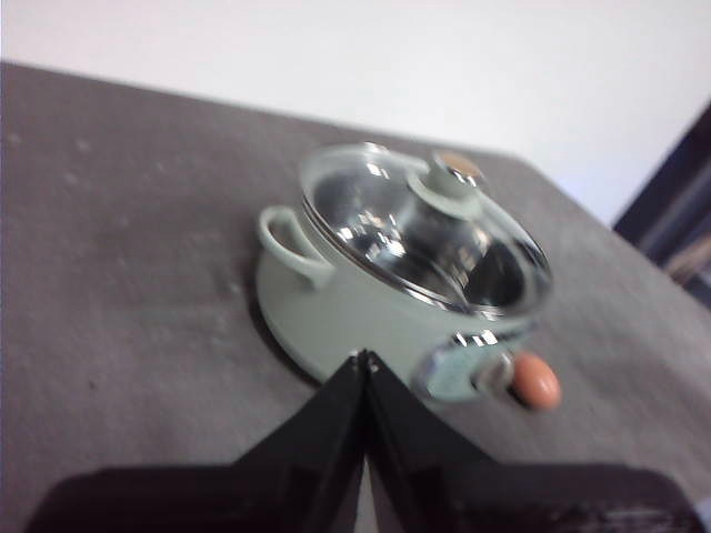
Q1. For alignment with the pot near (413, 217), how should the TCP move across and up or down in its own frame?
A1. 0.044m right, then 0.042m down.

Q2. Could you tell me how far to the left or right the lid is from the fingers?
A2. 0.030m right.

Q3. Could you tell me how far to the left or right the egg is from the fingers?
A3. 0.170m right.

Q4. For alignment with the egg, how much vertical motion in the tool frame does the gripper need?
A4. 0.212m down.

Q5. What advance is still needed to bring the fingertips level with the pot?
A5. 0.315m.

